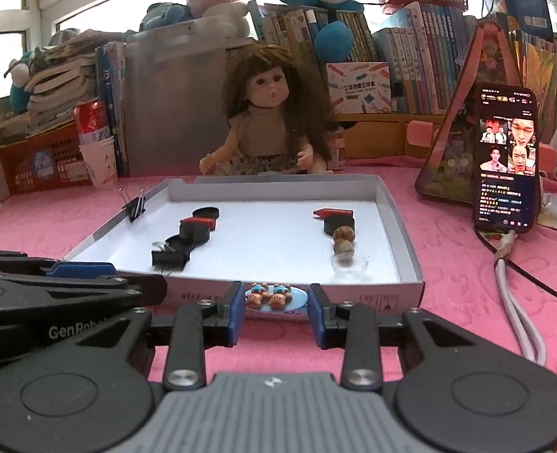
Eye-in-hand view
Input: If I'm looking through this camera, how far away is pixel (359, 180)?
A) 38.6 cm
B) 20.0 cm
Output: A) 38.6 cm
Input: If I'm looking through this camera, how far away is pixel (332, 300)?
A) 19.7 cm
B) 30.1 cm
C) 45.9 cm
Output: A) 19.7 cm
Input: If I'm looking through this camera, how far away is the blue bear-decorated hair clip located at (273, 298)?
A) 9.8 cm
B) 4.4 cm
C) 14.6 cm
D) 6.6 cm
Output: C) 14.6 cm
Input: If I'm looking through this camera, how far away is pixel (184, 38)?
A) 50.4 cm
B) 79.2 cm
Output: A) 50.4 cm
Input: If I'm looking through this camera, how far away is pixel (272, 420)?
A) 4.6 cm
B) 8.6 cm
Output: A) 4.6 cm
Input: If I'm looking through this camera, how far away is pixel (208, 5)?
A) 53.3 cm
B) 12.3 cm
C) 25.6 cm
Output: A) 53.3 cm
